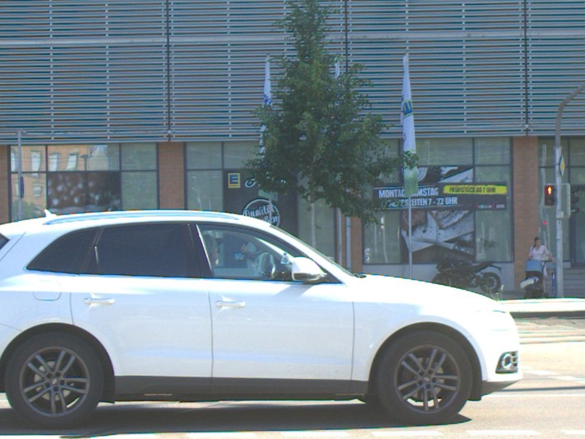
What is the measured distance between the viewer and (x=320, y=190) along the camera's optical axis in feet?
179

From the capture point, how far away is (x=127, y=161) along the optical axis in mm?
63397

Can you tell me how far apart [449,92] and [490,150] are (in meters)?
2.20

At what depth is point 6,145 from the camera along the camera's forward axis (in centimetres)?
6334

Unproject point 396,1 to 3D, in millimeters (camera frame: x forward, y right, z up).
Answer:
(62524, 3126, 6492)

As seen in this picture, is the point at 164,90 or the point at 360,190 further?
the point at 164,90

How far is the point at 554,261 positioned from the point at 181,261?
127ft

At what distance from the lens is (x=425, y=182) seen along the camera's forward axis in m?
60.5

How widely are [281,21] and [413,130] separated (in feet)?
16.7

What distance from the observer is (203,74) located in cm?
6274

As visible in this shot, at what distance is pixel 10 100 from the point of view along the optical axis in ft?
207

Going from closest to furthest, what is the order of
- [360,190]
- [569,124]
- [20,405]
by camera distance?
[20,405], [360,190], [569,124]

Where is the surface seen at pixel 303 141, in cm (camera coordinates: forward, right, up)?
(5362, 29, 198)

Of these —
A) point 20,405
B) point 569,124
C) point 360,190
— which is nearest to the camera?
point 20,405

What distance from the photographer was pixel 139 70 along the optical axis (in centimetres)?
6279

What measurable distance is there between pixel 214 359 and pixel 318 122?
38.8 m

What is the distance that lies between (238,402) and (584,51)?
48.0 metres

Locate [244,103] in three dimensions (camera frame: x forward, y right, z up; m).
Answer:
(62.66, -1.45, 3.46)

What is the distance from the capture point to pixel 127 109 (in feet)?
206

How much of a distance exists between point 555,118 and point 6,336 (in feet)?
158

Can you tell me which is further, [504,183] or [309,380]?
[504,183]

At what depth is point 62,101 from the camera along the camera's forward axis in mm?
62787

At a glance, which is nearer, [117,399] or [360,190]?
[117,399]
